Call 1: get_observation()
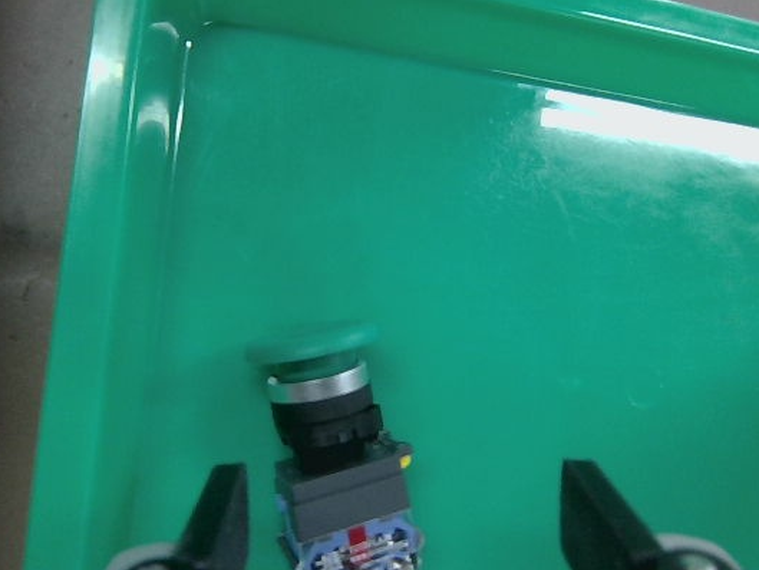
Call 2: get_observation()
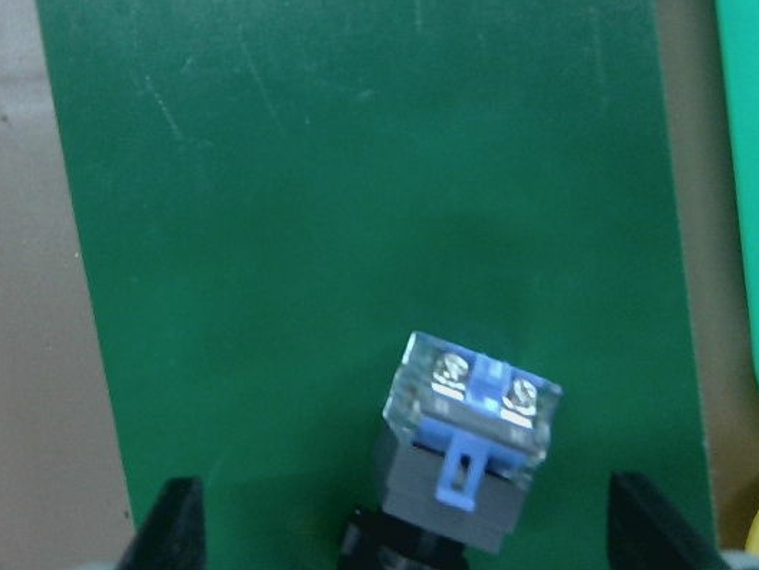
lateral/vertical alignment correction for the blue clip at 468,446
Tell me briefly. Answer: 1.3 centimetres right and 1.8 centimetres up.
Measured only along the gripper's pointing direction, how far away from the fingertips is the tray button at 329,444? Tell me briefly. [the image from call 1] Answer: 2.7 centimetres ahead.
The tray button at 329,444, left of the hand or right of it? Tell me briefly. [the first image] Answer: Hmm, left.
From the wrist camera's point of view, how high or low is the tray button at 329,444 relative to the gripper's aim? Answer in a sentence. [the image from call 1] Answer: Nudge it 0.2 centimetres up.
